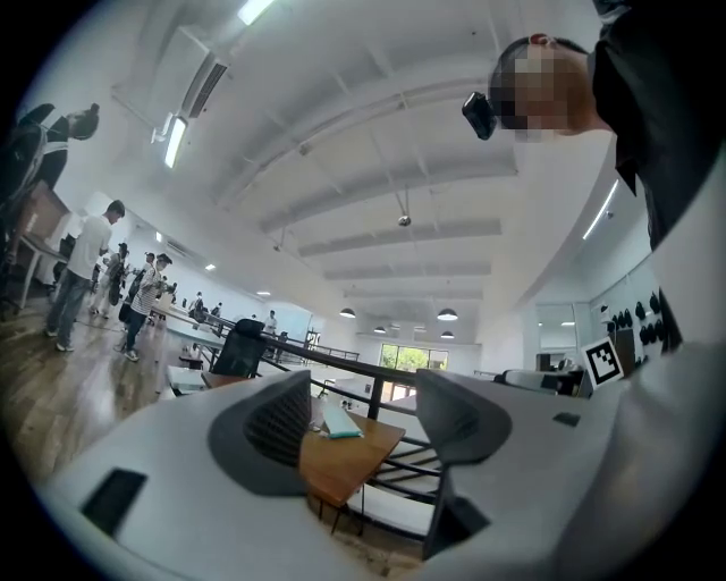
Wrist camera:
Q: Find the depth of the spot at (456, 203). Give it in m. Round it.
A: 2.7 meters
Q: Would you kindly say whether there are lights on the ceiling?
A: Yes, there are.
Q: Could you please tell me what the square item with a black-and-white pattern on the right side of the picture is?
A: A printed fiducial marker
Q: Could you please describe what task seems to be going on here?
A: Someone appears to be holding up a gripper with a camera in a large room, with no clear handling task under way yet.
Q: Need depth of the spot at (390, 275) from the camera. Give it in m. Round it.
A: 5.2 meters
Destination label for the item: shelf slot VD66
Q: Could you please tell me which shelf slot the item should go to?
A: Shelf slot VD66
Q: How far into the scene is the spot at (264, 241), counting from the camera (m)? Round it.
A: 4.4 meters
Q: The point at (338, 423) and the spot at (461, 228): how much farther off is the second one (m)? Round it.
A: 2.6 meters
